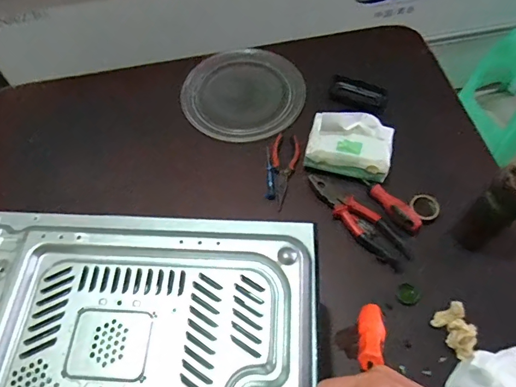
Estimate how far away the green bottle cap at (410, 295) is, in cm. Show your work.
Edge pixels: (396, 294), (420, 294)
Real size ≈ 3.6 cm
Apparent size = 420 - 396 = 24 px
Focal length ≈ 420 px
Depth = focal length × real size / apparent size = 420 × 3.6 / 24 = 63.0 cm
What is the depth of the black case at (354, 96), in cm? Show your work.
Edge pixels: (331, 85), (386, 104)
Real size ≈ 11.4 cm
Apparent size = √((386 - 331)² + (104 - 85)²) = 58 px
Depth = focal length × real size / apparent size = 420 × 11.4 / 58 = 82.6 cm
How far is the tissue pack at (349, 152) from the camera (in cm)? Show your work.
Edge pixels: (309, 134), (392, 152)
Real size ≈ 14.6 cm
Apparent size = √((392 - 309)² + (152 - 134)²) = 85 px
Depth = focal length × real size / apparent size = 420 × 14.6 / 85 = 72.1 cm
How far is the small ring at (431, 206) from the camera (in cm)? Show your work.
Edge pixels: (409, 204), (439, 204)
Real size ≈ 5.0 cm
Apparent size = 439 - 409 = 30 px
Depth = focal length × real size / apparent size = 420 × 5.0 / 30 = 70.0 cm
